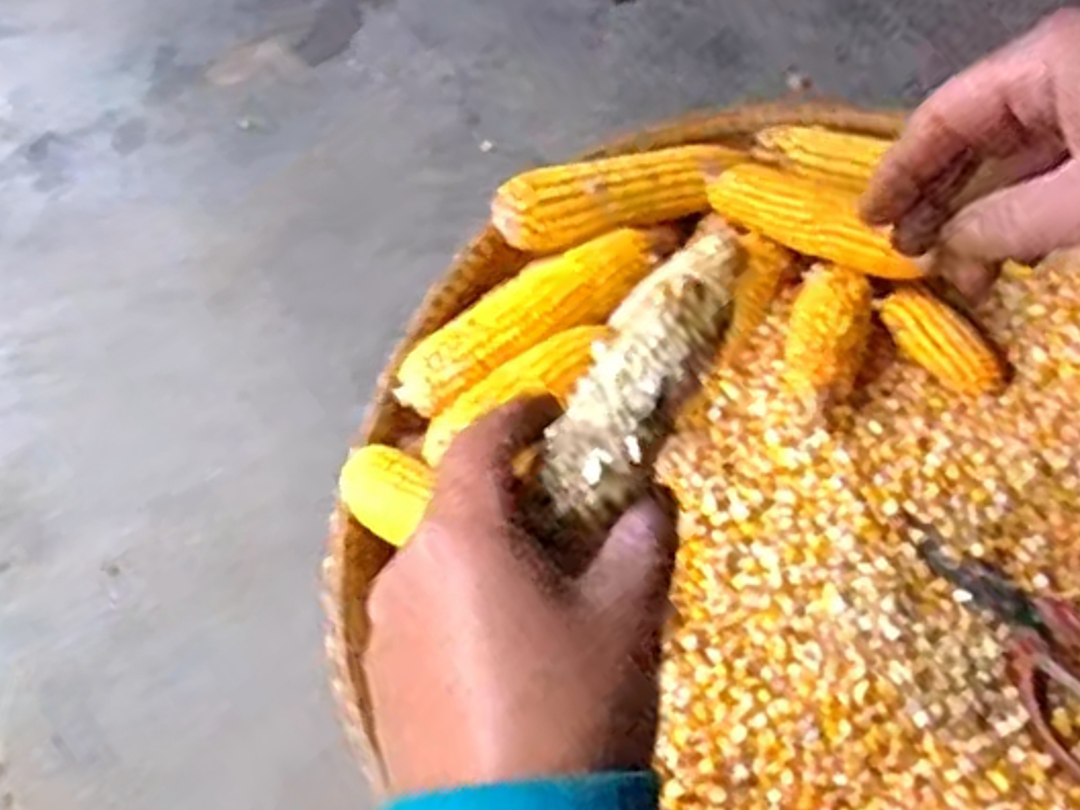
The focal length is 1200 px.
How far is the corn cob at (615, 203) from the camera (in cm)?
83.0
